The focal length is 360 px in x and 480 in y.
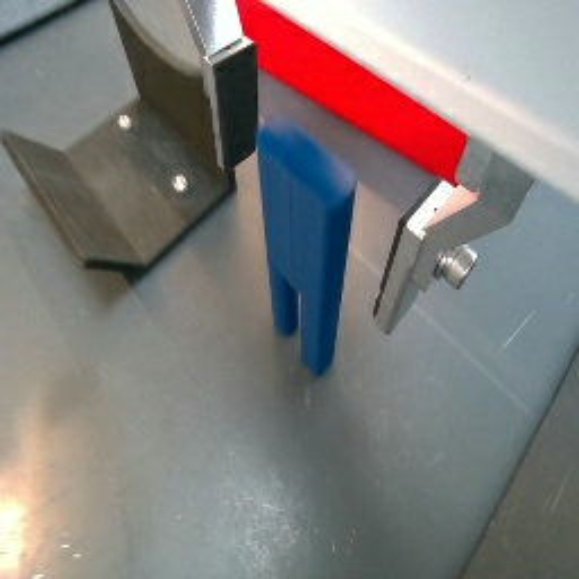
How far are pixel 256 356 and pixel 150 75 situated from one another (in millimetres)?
176

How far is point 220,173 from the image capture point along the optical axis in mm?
248

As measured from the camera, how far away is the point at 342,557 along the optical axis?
0.158 meters

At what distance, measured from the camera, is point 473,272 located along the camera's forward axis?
21.7cm

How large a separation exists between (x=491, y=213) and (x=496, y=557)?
116 mm

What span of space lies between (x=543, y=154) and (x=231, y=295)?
0.579ft

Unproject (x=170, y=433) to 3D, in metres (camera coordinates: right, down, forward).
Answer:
(-0.059, 0.055, 0.185)

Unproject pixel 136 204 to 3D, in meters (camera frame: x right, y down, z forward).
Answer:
(-0.101, -0.045, 0.244)

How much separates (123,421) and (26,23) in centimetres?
35.3

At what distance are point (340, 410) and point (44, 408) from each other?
0.162 metres

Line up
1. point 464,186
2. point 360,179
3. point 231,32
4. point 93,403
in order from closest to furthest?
1. point 464,186
2. point 231,32
3. point 93,403
4. point 360,179

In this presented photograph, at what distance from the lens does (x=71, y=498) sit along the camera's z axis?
0.567 ft

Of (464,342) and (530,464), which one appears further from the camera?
(464,342)

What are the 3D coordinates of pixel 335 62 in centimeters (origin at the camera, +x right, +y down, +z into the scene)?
(3.9, -12.7, 25.9)

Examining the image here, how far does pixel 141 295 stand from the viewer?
221mm

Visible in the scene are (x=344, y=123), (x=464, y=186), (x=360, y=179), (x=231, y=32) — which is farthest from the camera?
(x=344, y=123)

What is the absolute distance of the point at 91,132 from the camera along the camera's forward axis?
279 millimetres

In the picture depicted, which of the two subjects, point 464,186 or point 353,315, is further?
point 353,315

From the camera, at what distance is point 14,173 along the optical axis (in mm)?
274

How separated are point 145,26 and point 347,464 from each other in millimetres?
366

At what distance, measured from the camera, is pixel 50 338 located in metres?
0.211

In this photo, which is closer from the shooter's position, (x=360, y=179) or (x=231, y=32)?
(x=231, y=32)

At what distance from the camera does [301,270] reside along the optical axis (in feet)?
0.473
